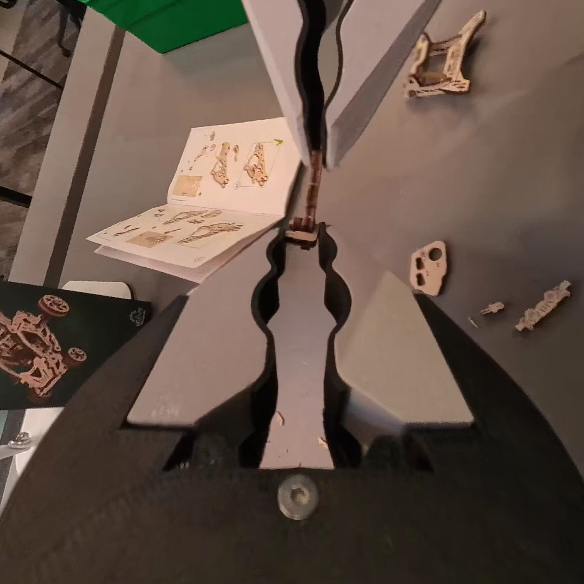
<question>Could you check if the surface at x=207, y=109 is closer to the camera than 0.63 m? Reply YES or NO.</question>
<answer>YES</answer>
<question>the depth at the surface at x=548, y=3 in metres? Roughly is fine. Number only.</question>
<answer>0.18</answer>
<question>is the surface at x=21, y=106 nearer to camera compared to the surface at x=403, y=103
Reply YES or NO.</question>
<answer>NO</answer>
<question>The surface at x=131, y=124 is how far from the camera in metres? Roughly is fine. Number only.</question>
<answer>0.43</answer>
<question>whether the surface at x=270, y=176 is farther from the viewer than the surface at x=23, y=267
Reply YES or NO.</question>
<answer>NO</answer>
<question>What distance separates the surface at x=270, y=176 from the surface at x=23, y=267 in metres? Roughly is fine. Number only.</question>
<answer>0.49</answer>
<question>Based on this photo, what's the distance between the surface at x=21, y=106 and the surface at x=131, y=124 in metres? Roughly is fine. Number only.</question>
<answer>3.87</answer>
